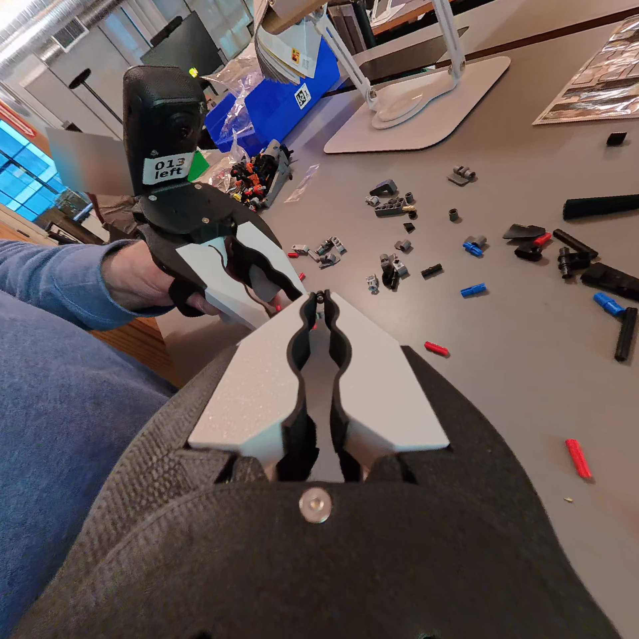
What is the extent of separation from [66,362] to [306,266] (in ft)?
0.739

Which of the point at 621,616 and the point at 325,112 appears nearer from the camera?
the point at 621,616

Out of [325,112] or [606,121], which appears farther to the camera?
[325,112]

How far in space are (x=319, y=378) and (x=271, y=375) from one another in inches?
5.60

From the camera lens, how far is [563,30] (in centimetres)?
31.0

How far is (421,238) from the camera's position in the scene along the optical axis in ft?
0.812

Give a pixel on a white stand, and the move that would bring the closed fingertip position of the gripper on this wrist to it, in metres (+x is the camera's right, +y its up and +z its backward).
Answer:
(415, 104), offset (0.129, 0.278, -0.212)

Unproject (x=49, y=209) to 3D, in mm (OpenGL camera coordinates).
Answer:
(-4492, 1822, -4453)

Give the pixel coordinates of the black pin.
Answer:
(320,296)

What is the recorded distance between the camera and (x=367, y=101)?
0.430 metres

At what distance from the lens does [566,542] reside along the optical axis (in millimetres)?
115

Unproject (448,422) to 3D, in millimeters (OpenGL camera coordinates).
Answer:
(33, -26, -69)

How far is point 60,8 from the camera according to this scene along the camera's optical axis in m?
3.983

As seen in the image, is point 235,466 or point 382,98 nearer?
point 235,466

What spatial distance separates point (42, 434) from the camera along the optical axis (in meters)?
0.154

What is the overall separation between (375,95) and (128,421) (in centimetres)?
53.7

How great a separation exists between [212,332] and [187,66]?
20.568 feet

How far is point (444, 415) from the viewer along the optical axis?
71 millimetres

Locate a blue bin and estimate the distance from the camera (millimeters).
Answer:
[276,104], 556 millimeters

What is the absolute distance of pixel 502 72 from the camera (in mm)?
318
